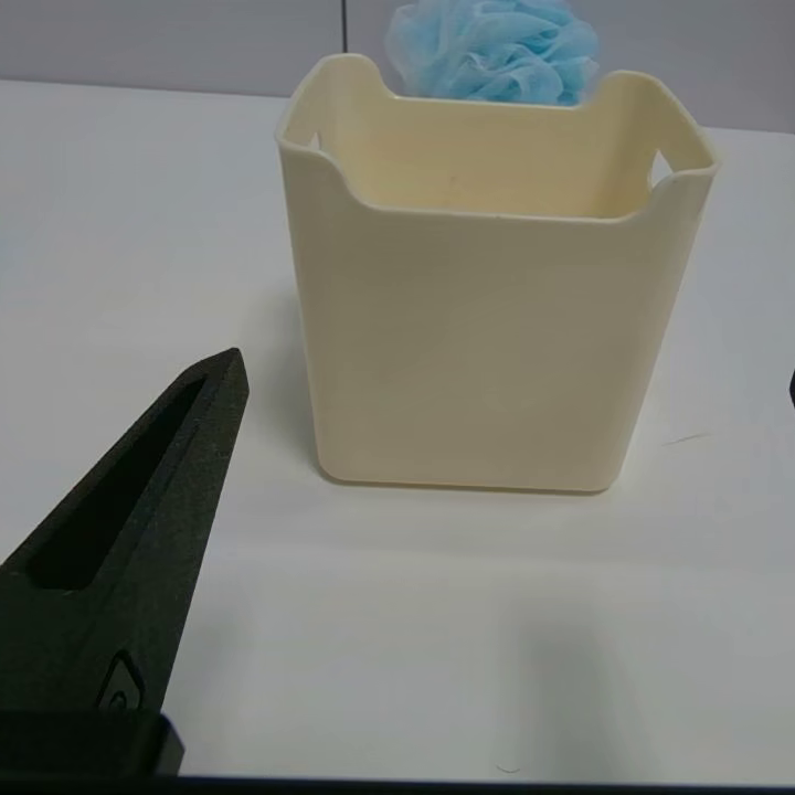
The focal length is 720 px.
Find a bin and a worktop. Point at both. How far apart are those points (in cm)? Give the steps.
Bin: at (483, 341), depth ≈ 21.1 cm
Worktop: at (73, 220), depth ≈ 41.1 cm
Difference across the image ≈ 24.5 cm
Depth difference = 41.1 - 21.1 = 20.0 cm
Total distance = √(difference across the image² + depth difference²) = √(24.5² + 20.0²) = 31.6 cm
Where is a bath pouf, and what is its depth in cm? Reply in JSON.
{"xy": [494, 50], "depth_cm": 44.8}
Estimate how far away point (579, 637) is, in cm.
21.3
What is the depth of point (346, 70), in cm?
24.3
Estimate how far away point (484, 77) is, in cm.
45.7
